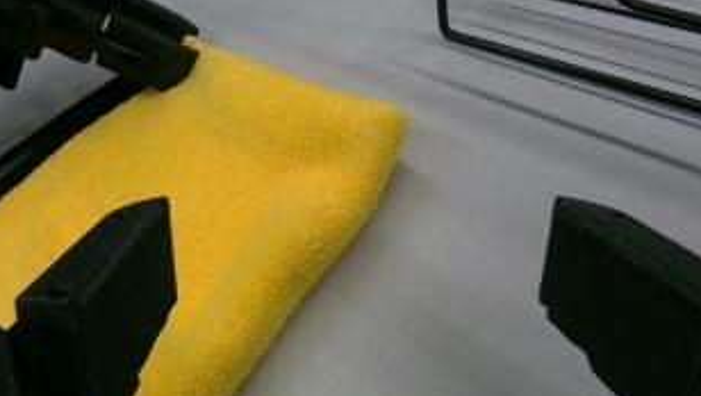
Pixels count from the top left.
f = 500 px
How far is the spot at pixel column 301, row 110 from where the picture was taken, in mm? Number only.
183
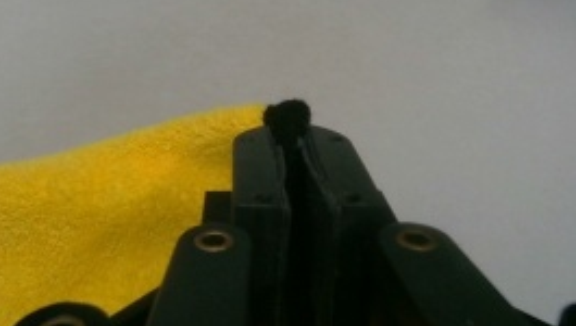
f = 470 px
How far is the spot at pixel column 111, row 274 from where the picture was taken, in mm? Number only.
126
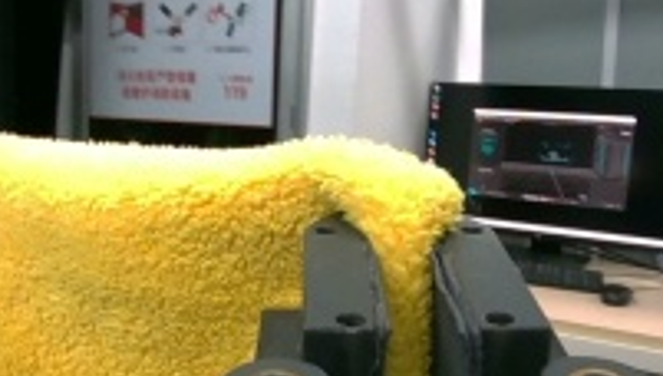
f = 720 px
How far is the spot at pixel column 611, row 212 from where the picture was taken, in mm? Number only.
1642
